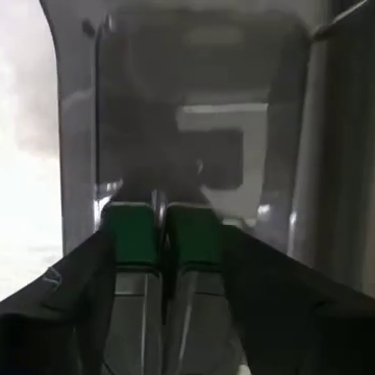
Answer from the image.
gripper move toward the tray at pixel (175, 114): Right by 9 millimetres, then up by 24 millimetres, then forward by 109 millimetres.
